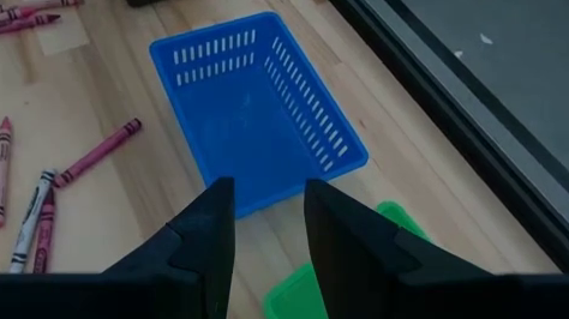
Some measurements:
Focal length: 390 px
With the camera's rightward direction counted as positive, is the sideways correction the gripper needs to line up with the pink crayon at <66, 0> negative or positive?
Answer:
Negative.
If a pan meant to centre the magenta crayon at <132, 126> went the right way but far too far, which edge of the view would the magenta crayon at <132, 126> drift toward, right or left?
Answer:
Right.
If the magenta crayon at <132, 126> gets towed away from the middle of the image, which side goes first, left or right?
Answer:
Left.
If a grasp were aimed at the exact centre of this view, on which side of the gripper would the pink crayon at <66, 0> be, left or right?
Answer:
Left.
